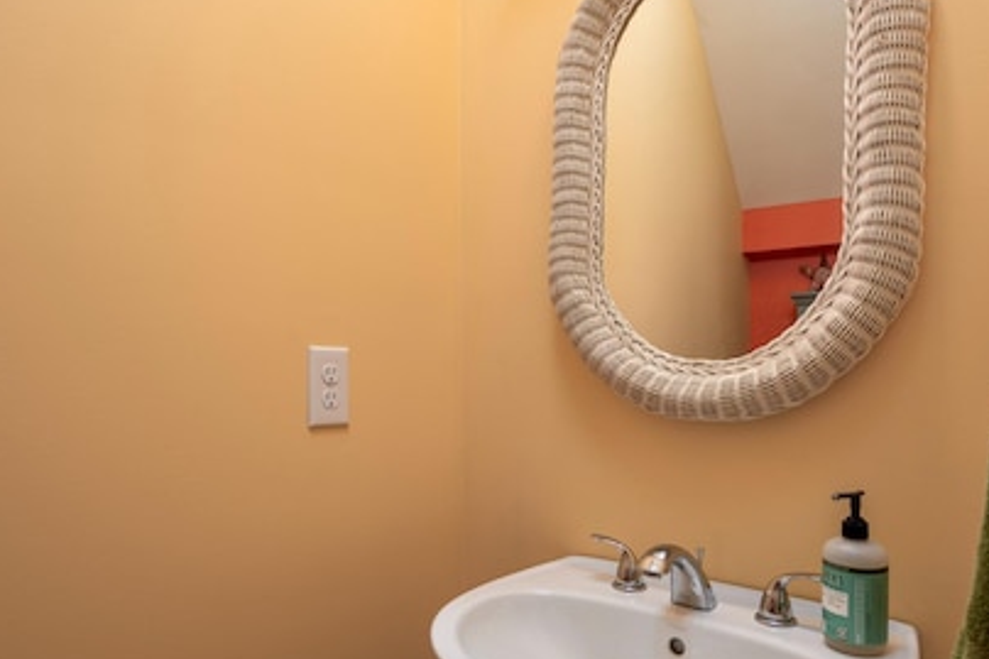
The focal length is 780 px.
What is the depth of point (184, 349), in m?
0.996
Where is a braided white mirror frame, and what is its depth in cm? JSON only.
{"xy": [867, 135], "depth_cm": 93.5}
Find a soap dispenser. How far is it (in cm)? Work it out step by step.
Position in the image: (855, 586)
Endpoints: (850, 491), (858, 655)
Span in pixels = √((858 − 850)² + (655 − 491)²) = 164 px
Physical span ≈ 18.3 cm
Depth = focal length × physical span / span in pixels = 780 × 18.3 / 164 = 87.0 cm
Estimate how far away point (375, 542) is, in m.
1.213
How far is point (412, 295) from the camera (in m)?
1.278
